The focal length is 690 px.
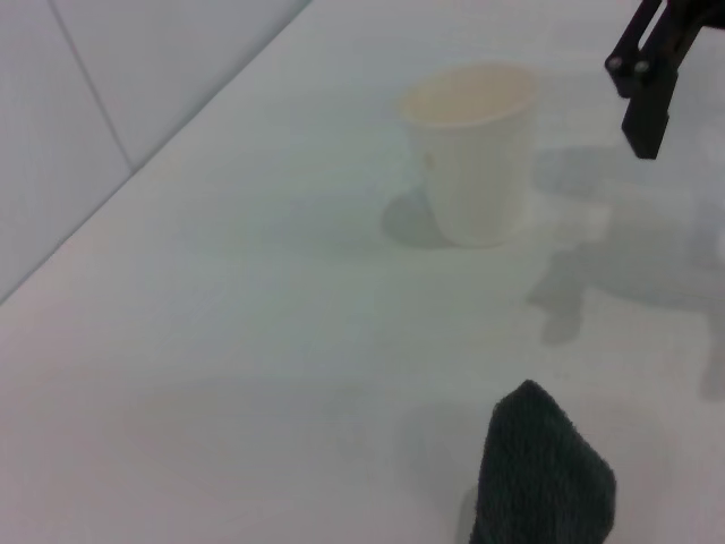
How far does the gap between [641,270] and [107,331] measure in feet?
0.942

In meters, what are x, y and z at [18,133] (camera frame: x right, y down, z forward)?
(-0.212, -0.089, 0.439)

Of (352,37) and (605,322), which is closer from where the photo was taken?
(605,322)

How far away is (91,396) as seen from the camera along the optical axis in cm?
35.2

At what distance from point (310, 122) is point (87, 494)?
33.8 centimetres

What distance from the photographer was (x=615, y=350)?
0.307 m

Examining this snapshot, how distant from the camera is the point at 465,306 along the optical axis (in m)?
0.348

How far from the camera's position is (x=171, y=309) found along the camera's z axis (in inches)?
15.58

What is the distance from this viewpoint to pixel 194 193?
1.632ft

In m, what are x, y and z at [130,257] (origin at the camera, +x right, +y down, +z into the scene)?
(-0.144, -0.011, 0.446)

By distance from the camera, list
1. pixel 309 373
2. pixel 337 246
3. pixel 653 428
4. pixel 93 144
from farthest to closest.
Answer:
1. pixel 93 144
2. pixel 337 246
3. pixel 309 373
4. pixel 653 428

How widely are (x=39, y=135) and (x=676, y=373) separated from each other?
399 millimetres

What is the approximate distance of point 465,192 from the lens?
35.7 cm

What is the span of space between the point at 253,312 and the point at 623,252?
198 mm

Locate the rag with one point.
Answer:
(548,475)

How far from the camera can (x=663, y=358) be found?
11.76 inches

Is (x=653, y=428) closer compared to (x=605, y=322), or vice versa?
(x=653, y=428)

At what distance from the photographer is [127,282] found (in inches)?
16.73
